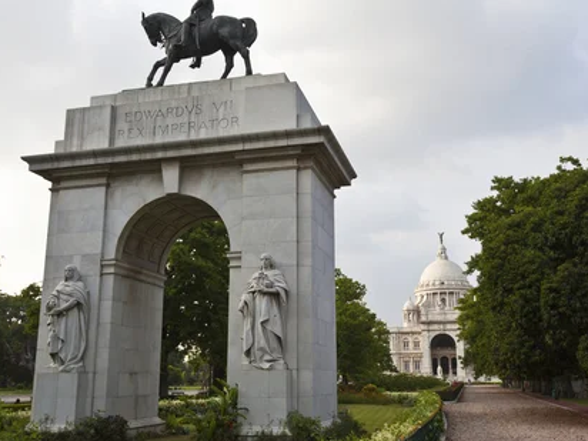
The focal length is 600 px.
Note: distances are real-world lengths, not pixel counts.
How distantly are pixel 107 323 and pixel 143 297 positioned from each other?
201 cm

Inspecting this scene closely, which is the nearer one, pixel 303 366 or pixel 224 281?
pixel 303 366

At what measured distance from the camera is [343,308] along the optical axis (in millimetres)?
47308

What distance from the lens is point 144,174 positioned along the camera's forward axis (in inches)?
636

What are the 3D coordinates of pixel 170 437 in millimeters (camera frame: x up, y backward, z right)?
(-6037, -16703, -3430)

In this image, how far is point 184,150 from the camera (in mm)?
15356

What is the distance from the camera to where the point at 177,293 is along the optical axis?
30.2m

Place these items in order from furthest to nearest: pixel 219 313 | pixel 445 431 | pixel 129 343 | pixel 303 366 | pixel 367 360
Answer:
pixel 367 360, pixel 219 313, pixel 445 431, pixel 129 343, pixel 303 366

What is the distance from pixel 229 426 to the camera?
518 inches

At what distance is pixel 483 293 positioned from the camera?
3393cm

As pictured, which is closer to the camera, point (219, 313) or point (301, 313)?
point (301, 313)

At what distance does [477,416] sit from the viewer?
26525mm

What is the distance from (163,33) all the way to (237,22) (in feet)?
7.55

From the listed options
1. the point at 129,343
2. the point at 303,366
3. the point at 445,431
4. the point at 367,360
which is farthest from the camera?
the point at 367,360

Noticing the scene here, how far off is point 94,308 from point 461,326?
47690 mm

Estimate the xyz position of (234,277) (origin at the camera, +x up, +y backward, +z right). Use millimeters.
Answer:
(-1400, -14733, -1445)

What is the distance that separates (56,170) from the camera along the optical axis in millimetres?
16430

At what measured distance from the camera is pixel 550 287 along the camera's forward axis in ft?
69.9

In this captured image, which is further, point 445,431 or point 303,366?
point 445,431

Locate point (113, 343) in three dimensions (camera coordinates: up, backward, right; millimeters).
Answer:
(-3109, -15324, -4560)

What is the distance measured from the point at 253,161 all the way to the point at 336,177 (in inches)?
105

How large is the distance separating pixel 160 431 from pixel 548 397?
113 feet

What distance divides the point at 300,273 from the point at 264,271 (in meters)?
0.89
